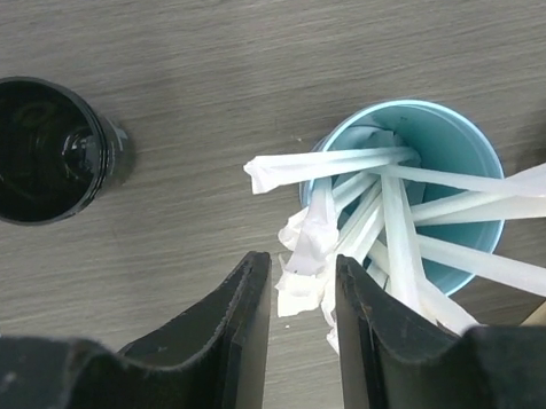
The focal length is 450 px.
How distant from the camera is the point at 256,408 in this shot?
10.9 cm

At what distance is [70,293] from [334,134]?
0.290 m

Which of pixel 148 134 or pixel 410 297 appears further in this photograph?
pixel 148 134

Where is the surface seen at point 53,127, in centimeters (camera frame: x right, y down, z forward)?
(-16.4, -5.8, 35.1)

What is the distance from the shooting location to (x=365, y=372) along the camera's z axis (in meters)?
0.074

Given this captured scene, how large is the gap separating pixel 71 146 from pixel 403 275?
0.281 metres

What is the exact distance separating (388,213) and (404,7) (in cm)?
20.3

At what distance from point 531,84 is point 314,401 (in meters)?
0.334

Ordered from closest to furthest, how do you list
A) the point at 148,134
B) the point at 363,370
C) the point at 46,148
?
the point at 363,370
the point at 46,148
the point at 148,134

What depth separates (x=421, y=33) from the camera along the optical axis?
36.5 cm

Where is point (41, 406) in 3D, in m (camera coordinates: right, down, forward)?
(-0.016, 0.014, 0.032)

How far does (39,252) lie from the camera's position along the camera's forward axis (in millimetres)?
395

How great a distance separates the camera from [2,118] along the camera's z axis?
12.14 inches

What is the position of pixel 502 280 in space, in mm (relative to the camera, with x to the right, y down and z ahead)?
(110, 36, 206)

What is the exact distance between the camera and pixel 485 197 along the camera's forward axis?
21.5cm

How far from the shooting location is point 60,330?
401 millimetres

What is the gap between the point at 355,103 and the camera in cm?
37.2

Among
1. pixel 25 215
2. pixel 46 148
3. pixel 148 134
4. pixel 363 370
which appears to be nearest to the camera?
pixel 363 370

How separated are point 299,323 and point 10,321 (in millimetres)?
248

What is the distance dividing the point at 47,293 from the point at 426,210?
1.056 feet

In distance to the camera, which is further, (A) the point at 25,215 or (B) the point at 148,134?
(B) the point at 148,134

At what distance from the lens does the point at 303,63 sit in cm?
37.2

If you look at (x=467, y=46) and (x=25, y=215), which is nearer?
(x=25, y=215)
